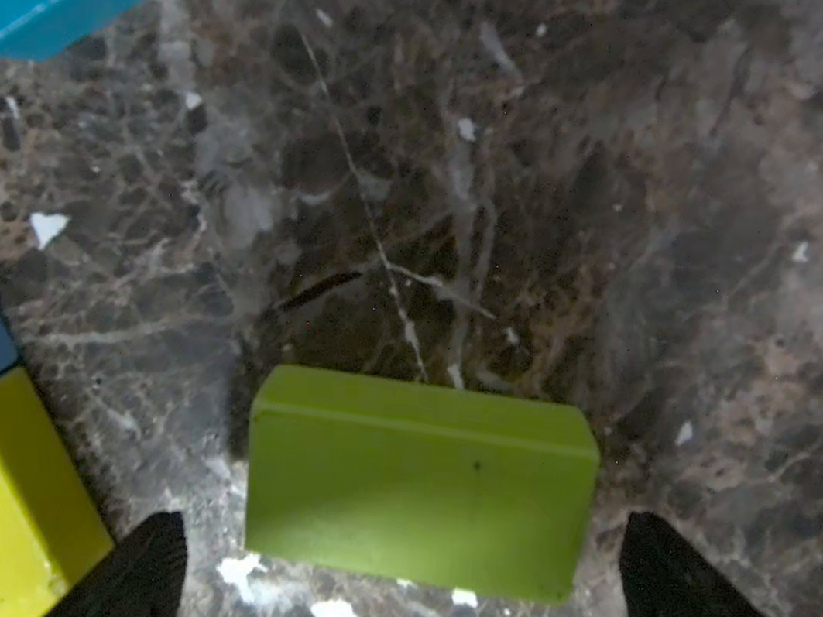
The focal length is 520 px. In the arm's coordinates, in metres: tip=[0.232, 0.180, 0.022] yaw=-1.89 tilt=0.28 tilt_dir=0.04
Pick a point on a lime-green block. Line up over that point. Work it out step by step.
Lime-green block: pixel (420, 478)
Spot straight below the gripper: (404, 529)
Offset right in the image ~ 0.004 m
Offset up in the image ~ 0.012 m
Image right, in the arm's axes = (cos(yaw), sin(yaw)) = (cos(-1.89), sin(-1.89)) = (-0.314, -0.949)
Image up, in the arm's axes = (-sin(yaw), cos(yaw)) = (0.949, -0.314)
Move = offset right * image right + offset up * image up = 0.004 * (-0.314, -0.949) + 0.012 * (0.949, -0.314) = (0.010, -0.008) m
New position = tip + move = (0.232, 0.180) + (0.010, -0.008) = (0.242, 0.172) m
Distance to move = sqrt(0.010**2 + (-0.008)**2) = 0.013 m
Lined up to begin with (within 0.02 m)? 0.013 < 0.02, so yes
